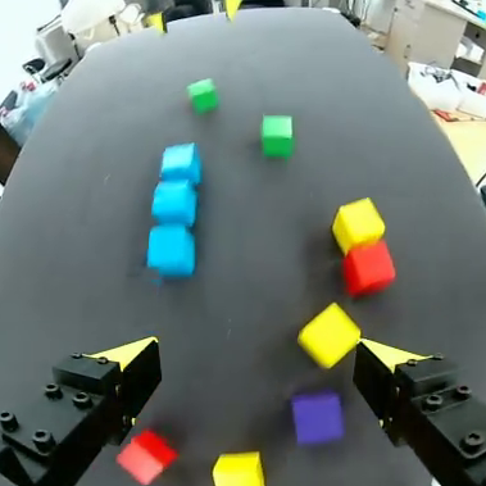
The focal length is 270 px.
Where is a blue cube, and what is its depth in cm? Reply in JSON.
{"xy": [171, 250], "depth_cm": 19.9}
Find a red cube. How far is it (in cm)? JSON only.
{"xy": [367, 263], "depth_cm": 18.8}
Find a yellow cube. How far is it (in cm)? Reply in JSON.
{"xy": [330, 335], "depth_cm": 16.8}
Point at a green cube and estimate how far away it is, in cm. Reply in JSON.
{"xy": [276, 130], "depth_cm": 24.8}
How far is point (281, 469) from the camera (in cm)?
15.2
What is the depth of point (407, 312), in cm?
19.9
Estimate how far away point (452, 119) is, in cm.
137.4
